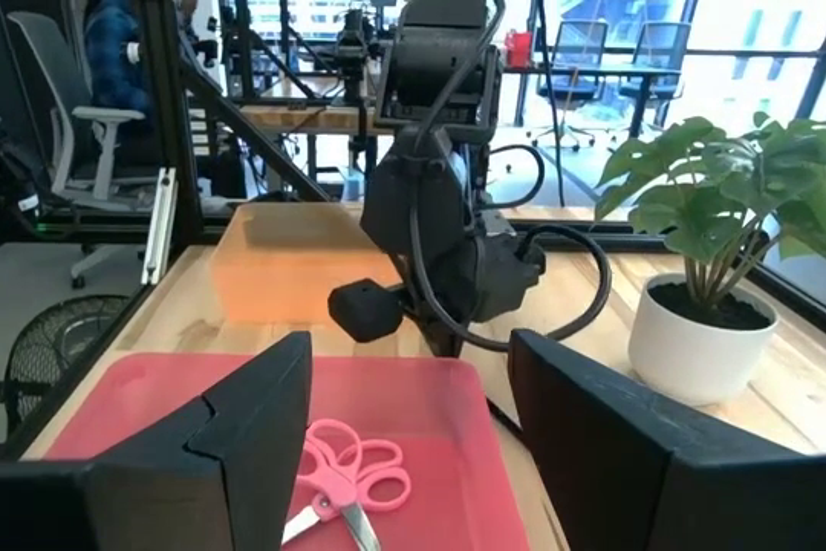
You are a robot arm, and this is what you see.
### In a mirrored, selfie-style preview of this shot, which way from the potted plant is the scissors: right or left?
Right

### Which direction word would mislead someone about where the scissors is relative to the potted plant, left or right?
Right

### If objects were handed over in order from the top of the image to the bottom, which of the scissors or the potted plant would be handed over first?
The potted plant

